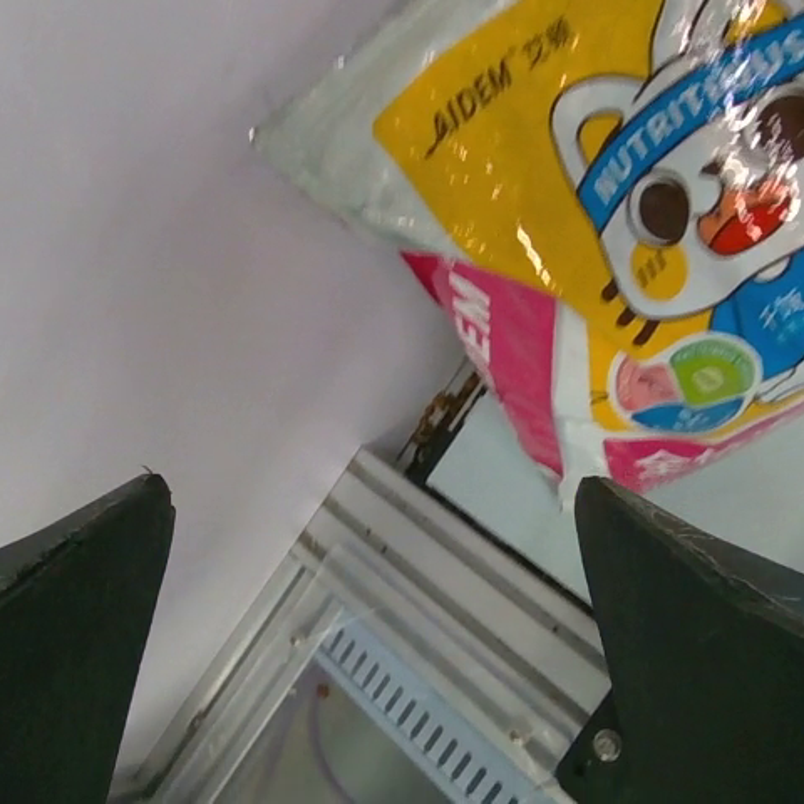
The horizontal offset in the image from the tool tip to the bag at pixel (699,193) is 0.115 meters right.
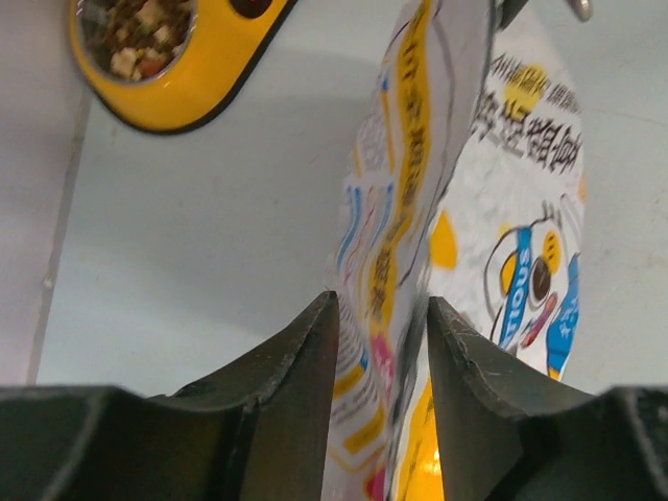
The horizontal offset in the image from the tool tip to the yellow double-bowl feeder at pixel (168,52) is 0.212 meters left.
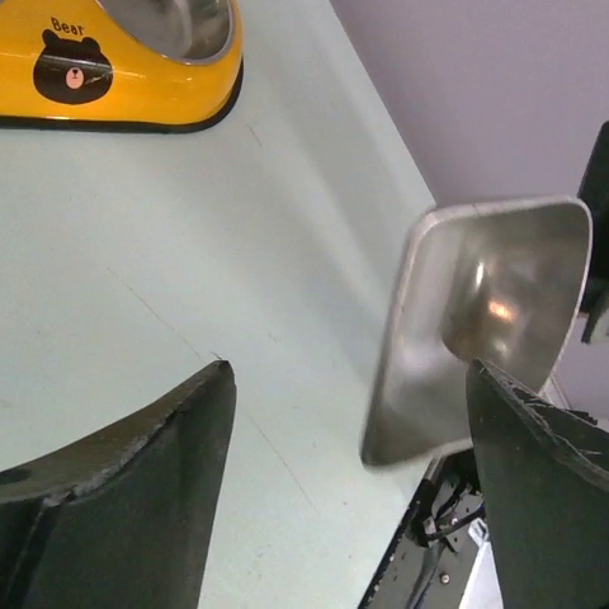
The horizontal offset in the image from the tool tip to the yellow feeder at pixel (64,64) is 0.185 meters left.
